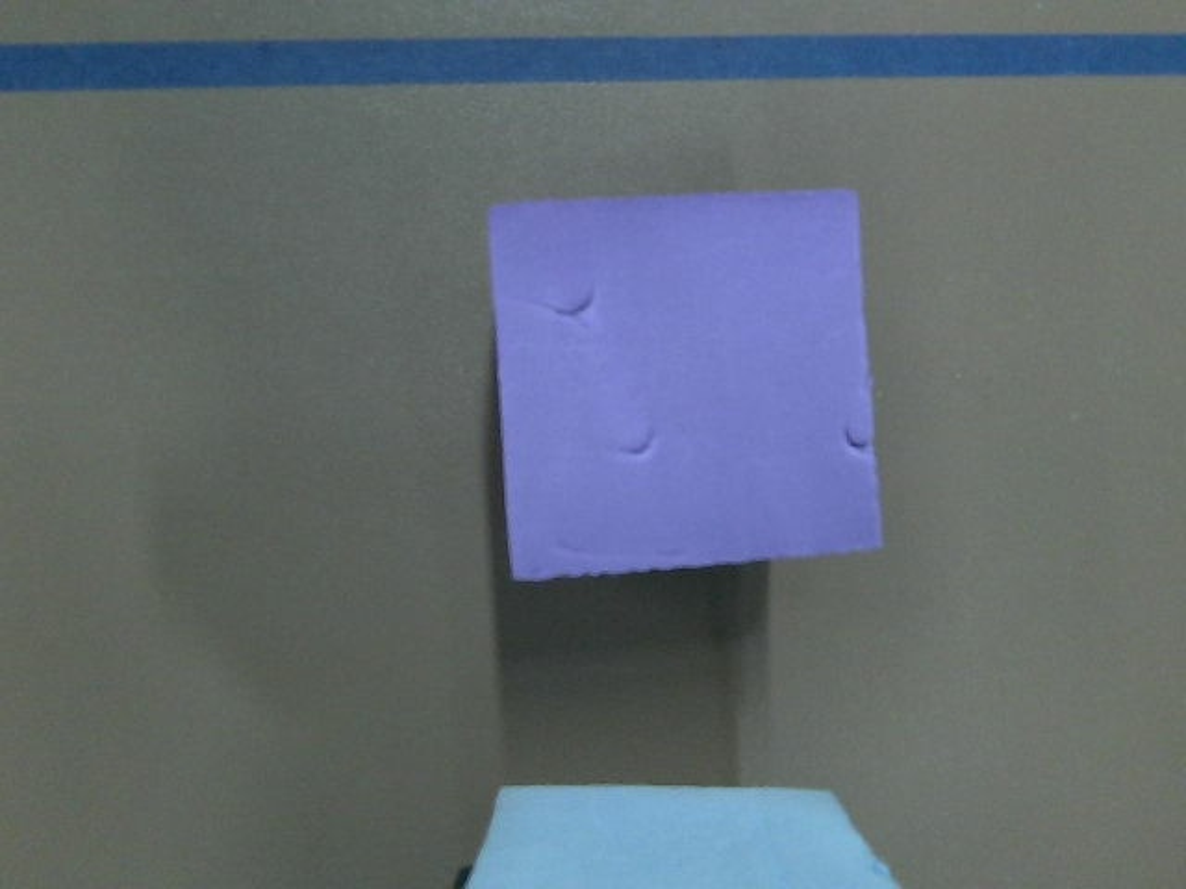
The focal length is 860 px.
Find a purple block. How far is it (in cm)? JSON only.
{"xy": [686, 362], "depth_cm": 13.7}
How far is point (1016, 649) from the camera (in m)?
0.206
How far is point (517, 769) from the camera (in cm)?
19.5
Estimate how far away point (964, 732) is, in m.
0.205
